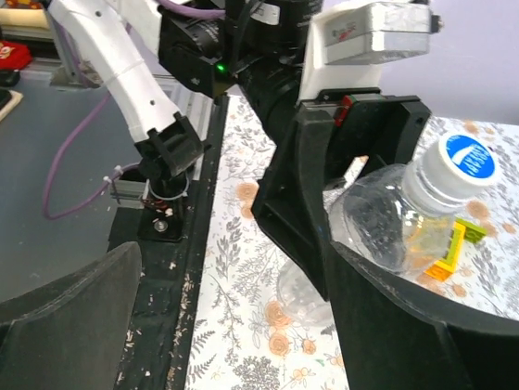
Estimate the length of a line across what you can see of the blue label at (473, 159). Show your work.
Actual span ≈ 2.3 cm
Edge pixels: (447, 139), (492, 173)
Span in pixels = √((492 - 447)² + (173 - 139)²) = 56 px
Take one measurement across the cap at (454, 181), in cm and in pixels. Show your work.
Actual span ≈ 2.9 cm
Edge pixels: (430, 146), (468, 201)
Span in pixels = √((468 - 430)² + (201 - 146)²) = 67 px
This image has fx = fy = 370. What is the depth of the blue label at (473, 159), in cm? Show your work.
Depth = focal length · actual span / span in pixels = 370 · 2.3 / 56 = 15.2 cm
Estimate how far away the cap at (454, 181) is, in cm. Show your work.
Depth = focal length · actual span / span in pixels = 370 · 2.9 / 67 = 16.0 cm
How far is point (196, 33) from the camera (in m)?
0.30
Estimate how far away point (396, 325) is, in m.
0.08
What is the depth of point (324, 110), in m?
0.22
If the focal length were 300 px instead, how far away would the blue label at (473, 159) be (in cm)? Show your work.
Depth = focal length · actual span / span in pixels = 300 · 2.3 / 56 = 12.3 cm
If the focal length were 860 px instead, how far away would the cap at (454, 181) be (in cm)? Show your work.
Depth = focal length · actual span / span in pixels = 860 · 2.9 / 67 = 37.2 cm
